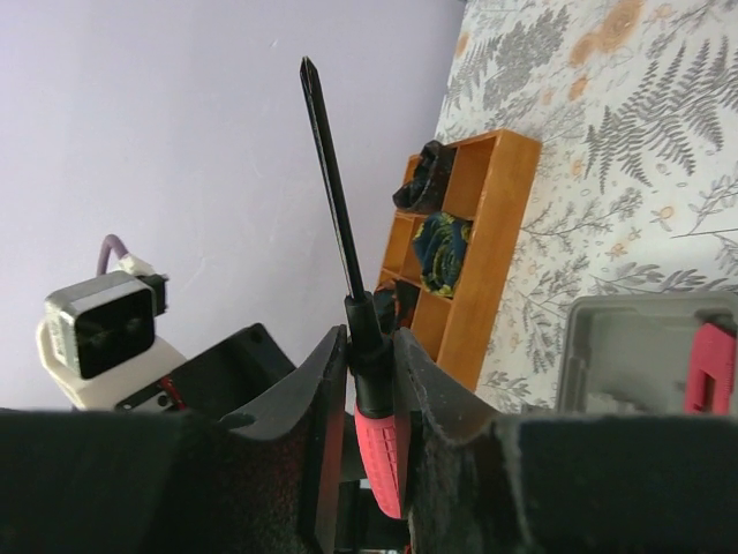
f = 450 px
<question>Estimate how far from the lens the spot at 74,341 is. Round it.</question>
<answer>around 21 centimeters</answer>
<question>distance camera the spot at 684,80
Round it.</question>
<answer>around 30 centimeters</answer>
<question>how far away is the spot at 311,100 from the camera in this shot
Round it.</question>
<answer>around 12 centimeters</answer>
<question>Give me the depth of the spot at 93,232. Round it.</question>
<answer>around 66 centimeters</answer>
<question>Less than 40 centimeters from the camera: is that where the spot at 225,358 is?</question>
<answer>yes</answer>
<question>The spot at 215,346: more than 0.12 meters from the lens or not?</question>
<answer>yes</answer>
